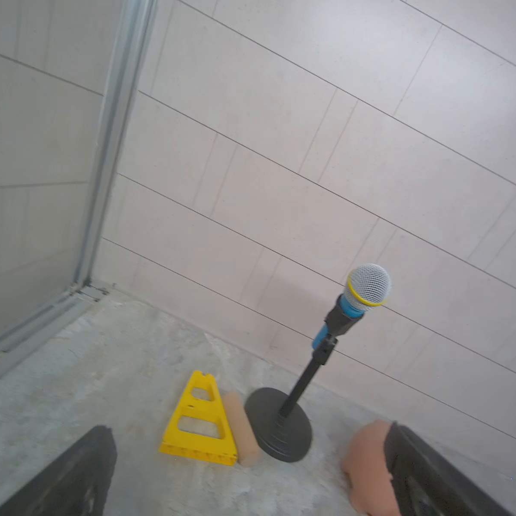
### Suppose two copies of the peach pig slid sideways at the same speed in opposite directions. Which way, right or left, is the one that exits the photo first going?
Right

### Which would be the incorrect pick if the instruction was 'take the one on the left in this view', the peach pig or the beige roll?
The peach pig

